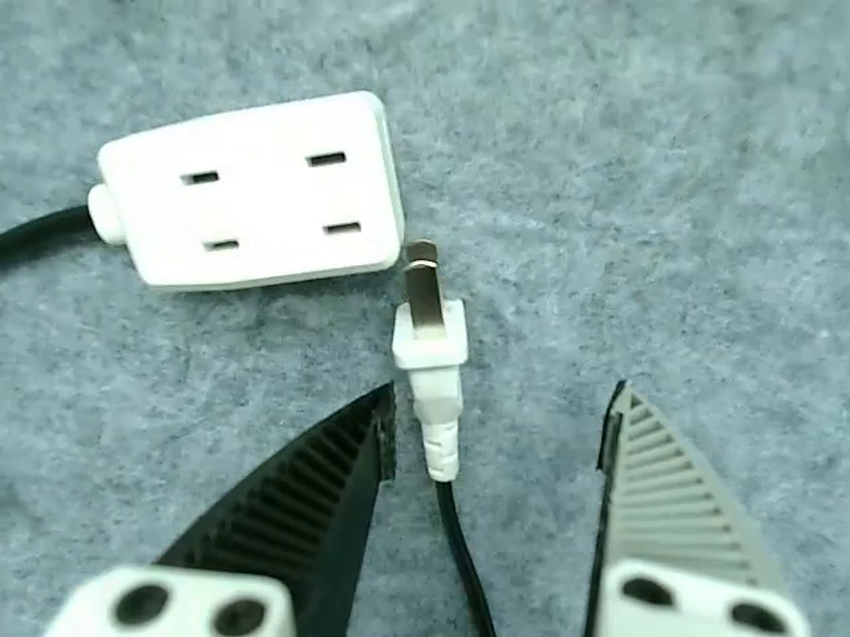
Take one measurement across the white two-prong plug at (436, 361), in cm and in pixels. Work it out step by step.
Actual size ≈ 1.4 cm
Opposite edges: (396, 361), (465, 361)
Apparent size = 465 - 396 = 69 px
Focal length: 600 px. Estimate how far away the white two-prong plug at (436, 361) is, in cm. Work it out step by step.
Distance = focal length × actual size / apparent size = 600 × 1.4 / 69 = 12.2 cm
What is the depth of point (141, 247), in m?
0.115
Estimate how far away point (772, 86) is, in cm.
13.5
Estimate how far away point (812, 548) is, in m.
0.171
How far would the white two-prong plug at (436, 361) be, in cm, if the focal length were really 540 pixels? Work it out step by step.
Distance = focal length × actual size / apparent size = 540 × 1.4 / 69 = 11.0 cm
